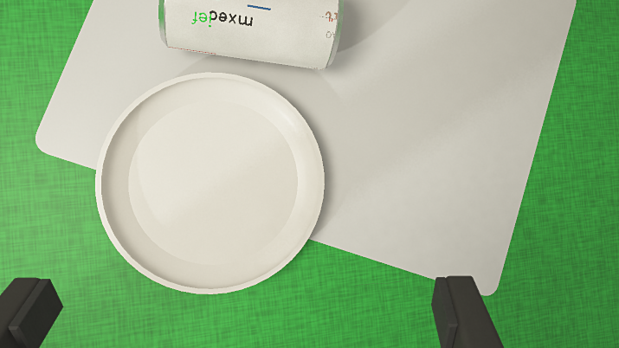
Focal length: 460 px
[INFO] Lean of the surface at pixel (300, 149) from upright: 62 degrees
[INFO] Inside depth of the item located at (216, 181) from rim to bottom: 0.6 inches
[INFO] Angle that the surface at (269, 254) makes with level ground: 27 degrees
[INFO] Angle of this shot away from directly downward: 10 degrees
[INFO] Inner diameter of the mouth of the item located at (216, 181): 6.1 inches
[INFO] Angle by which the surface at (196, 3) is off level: 20 degrees
